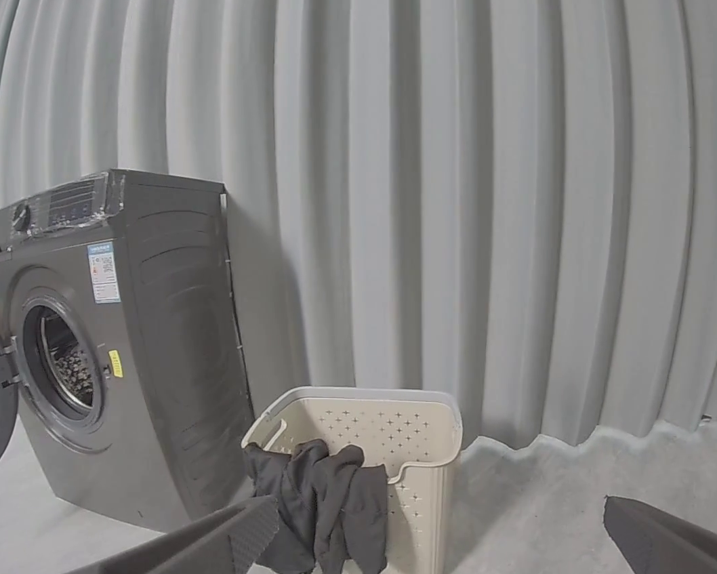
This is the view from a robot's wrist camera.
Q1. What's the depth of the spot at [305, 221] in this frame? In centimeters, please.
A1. 94.1 centimeters

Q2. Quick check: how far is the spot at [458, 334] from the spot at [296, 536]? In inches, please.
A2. 24.5 inches

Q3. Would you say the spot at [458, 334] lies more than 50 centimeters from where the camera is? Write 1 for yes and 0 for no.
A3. 1

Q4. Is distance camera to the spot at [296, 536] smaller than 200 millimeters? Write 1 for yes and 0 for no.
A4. 0

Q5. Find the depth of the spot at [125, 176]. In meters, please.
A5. 0.611 meters

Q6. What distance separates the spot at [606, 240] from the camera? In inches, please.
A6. 31.0 inches

